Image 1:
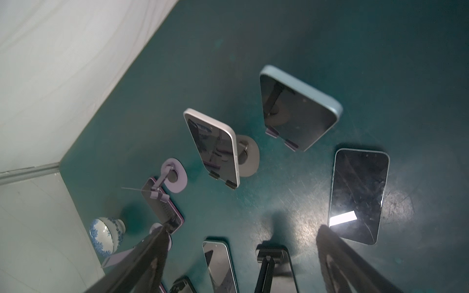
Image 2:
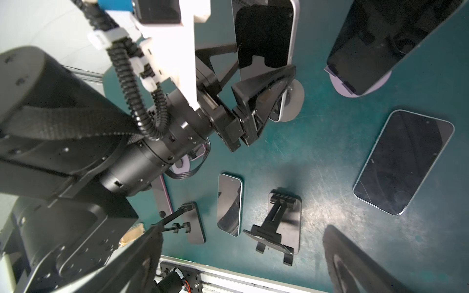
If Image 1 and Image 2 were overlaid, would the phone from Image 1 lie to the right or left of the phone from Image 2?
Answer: Right
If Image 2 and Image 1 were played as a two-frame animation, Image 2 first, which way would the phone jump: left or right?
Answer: Right
